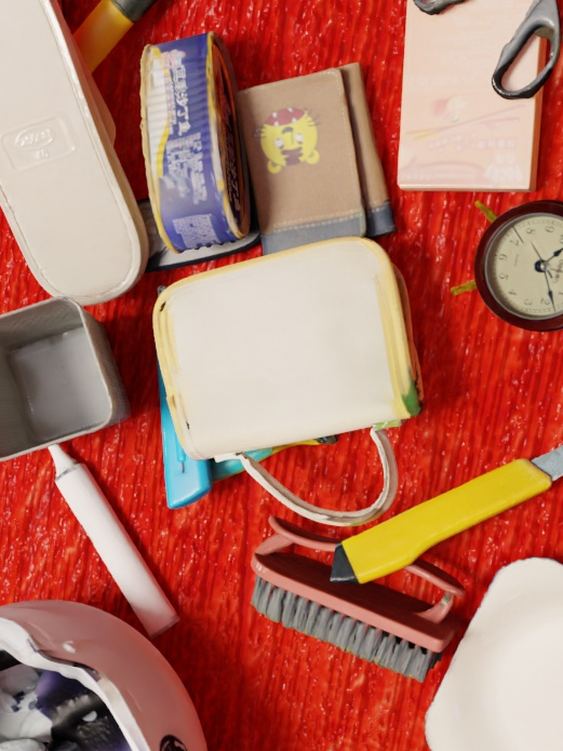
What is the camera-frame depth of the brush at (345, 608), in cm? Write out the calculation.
Edges: (254, 554), (456, 635)
Actual size across the view ≈ 14.5 cm
Size in the image = √((456 − 254)² + (635 − 554)²) = 218 px
Focal length ≈ 990 px
Depth = focal length × actual size ÷ size in the image = 990 × 14.5 ÷ 218 = 65.8 cm
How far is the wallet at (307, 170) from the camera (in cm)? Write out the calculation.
Edges: (296, 77), (329, 239)
Actual size across the view ≈ 10.9 cm
Size in the image = √((329 − 296)² + (239 − 77)²) = 165 px
Depth = focal length × actual size ÷ size in the image = 990 × 10.9 ÷ 165 = 65.4 cm
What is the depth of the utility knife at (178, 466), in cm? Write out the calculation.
Edges: (160, 364), (171, 508)
Actual size across the view ≈ 10.2 cm
Size in the image = √((171 − 160)² + (508 − 364)²) = 144 px
Depth = focal length × actual size ÷ size in the image = 990 × 10.2 ÷ 144 = 70.1 cm
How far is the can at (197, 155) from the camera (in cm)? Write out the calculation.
Edges: (177, 39), (207, 246)
Actual size across the view ≈ 13.7 cm
Size in the image = √((207 − 177)² + (246 − 39)²) = 209 px
Depth = focal length × actual size ÷ size in the image = 990 × 13.7 ÷ 209 = 64.9 cm
